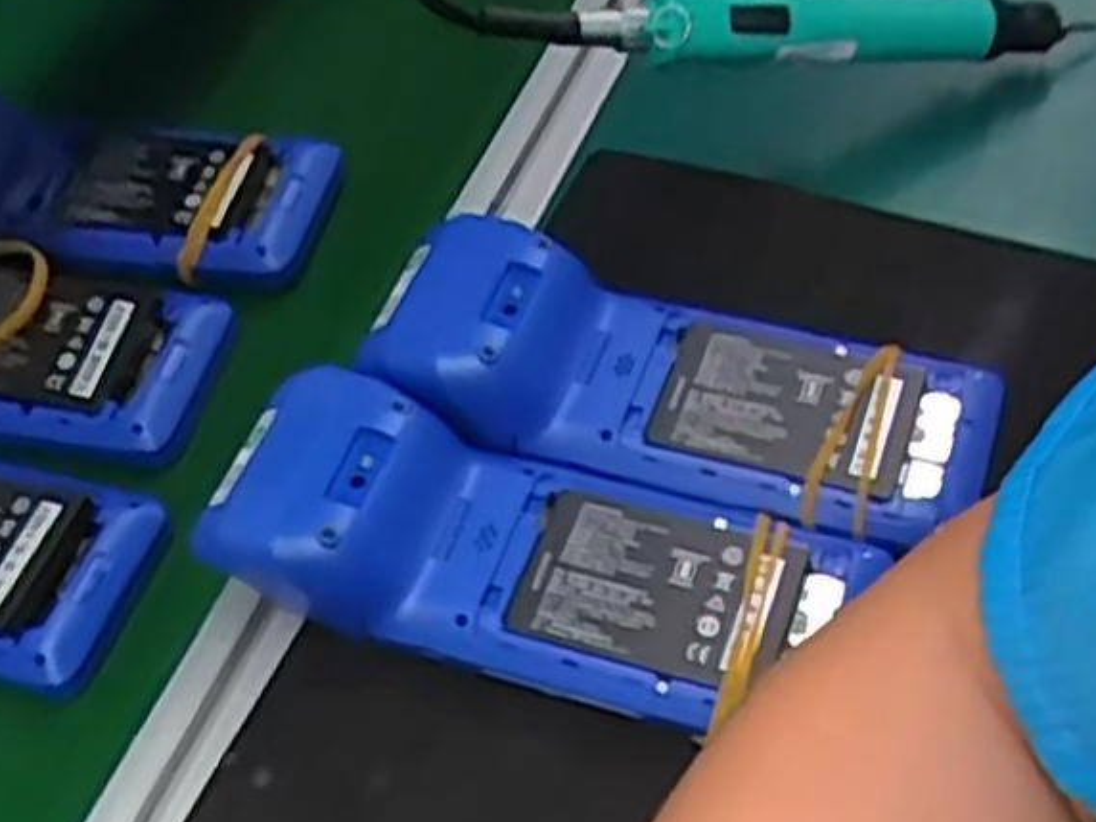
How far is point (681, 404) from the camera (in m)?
0.452
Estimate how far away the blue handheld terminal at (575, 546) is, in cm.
44.5
